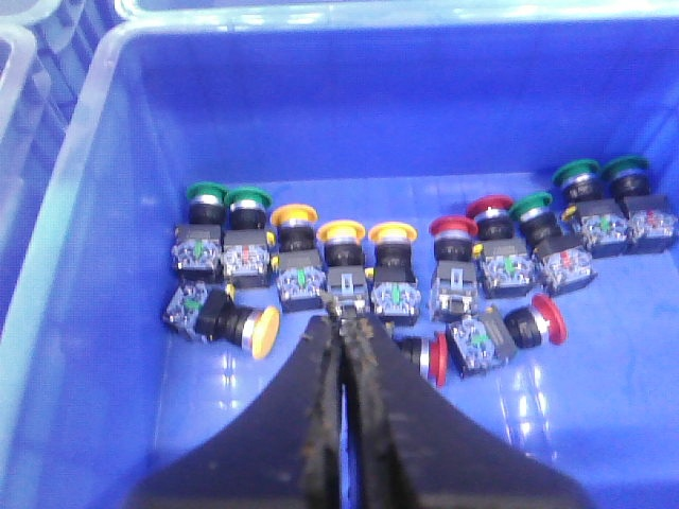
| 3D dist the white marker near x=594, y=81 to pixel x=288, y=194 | Not in frame |
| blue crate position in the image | x=97, y=319 |
